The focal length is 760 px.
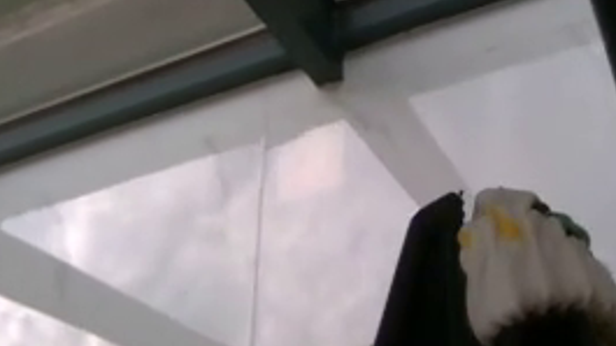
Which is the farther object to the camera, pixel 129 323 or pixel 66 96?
pixel 66 96

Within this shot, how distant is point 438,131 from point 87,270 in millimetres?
733

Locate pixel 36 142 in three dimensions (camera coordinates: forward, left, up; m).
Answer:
(1.714, 0.579, 0.059)

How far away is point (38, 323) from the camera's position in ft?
4.95

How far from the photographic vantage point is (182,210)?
148.7 centimetres

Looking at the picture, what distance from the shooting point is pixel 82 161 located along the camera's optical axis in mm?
1667

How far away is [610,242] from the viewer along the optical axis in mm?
1097

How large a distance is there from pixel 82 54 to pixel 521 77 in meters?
0.87

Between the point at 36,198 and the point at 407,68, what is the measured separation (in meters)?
0.84

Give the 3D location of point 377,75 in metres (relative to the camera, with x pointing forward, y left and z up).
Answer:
(1.437, -0.132, 0.180)

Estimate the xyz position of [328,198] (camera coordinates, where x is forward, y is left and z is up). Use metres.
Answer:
(1.360, -0.038, -0.048)

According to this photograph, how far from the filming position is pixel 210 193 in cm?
147.7

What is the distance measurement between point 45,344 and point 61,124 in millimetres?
474

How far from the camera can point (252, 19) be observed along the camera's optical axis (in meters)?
1.52

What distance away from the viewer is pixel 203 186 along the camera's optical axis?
149.4 cm

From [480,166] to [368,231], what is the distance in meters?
0.22

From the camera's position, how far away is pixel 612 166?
3.790ft

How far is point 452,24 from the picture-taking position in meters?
1.41

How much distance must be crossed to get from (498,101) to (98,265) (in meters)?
0.82
